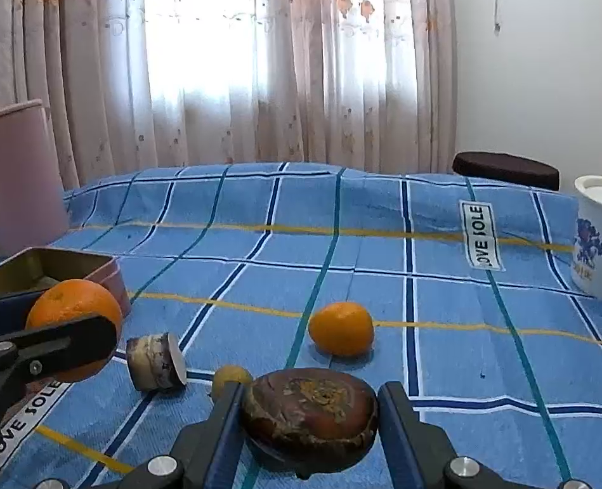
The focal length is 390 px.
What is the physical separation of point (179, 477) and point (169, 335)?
159mm

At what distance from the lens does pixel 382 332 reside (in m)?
0.26

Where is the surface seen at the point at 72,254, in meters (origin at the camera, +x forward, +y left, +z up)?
(0.317, 0.211, -0.003)

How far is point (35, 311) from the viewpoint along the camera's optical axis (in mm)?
138

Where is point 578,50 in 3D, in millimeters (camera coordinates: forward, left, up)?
(1647, -1598, 1208)

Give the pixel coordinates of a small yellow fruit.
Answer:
(233, 378)

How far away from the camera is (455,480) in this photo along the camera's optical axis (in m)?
0.06

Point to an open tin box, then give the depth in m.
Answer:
(71,264), 0.324 m

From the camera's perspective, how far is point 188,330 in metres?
0.27

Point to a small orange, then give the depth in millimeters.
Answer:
(342, 328), 230 millimeters

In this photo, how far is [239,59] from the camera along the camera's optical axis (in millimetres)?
1336

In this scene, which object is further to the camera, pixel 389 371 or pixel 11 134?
pixel 11 134

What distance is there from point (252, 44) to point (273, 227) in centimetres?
119.9

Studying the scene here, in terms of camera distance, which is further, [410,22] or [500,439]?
[410,22]

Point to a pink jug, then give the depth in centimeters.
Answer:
(7, 178), 43.1 centimeters

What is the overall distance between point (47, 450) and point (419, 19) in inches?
94.19

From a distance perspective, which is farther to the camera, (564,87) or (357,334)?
(564,87)

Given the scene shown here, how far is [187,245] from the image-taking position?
42.7 centimetres

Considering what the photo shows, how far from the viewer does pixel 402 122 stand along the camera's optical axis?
2040mm

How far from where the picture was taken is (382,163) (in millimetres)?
2081

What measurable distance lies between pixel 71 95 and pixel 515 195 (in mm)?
1159

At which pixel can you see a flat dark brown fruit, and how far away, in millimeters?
[309,419], 95 millimeters
